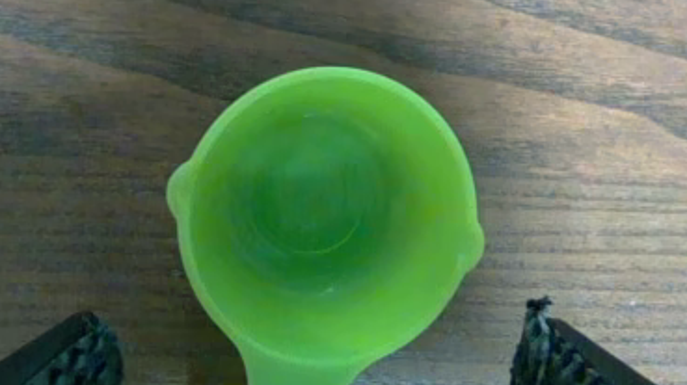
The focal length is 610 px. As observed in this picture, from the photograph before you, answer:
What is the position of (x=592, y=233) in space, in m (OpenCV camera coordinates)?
(0.052, 0.008, 0.130)

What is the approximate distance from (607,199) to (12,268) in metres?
0.117

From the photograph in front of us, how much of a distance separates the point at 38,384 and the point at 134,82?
0.054 meters

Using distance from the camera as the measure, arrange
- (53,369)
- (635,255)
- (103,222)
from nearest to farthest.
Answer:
(53,369), (103,222), (635,255)

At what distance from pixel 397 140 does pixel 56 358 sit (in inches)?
2.32

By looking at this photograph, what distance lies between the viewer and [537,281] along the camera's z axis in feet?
0.416

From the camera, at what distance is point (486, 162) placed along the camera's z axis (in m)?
0.124

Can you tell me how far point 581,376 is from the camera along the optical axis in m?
0.081

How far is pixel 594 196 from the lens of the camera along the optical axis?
0.130 metres

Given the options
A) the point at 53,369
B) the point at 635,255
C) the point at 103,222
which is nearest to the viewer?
the point at 53,369

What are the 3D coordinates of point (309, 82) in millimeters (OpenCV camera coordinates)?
(-5, -16, 87)

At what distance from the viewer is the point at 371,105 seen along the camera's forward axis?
3.72 inches

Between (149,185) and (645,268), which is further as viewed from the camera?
(645,268)

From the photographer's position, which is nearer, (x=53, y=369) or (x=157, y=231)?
(x=53, y=369)

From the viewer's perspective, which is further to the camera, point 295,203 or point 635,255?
point 635,255

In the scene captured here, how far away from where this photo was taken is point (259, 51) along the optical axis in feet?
0.369

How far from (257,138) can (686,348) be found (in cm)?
10.4

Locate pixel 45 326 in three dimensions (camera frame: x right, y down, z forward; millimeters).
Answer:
(-52, 23, 105)

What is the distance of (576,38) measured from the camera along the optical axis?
0.128m

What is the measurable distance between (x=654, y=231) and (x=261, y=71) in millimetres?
90

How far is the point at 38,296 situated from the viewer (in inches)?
4.11

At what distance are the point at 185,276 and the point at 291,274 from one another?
2.0 centimetres

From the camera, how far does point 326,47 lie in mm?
116
